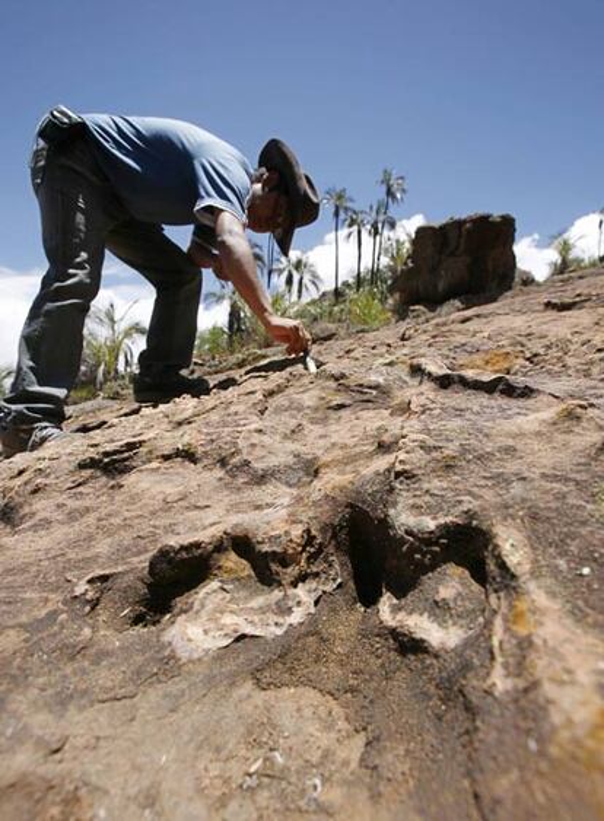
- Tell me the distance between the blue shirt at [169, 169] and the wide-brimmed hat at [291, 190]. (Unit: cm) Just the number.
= 40
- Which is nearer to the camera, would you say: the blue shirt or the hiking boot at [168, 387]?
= blue shirt
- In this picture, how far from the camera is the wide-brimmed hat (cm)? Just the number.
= 235
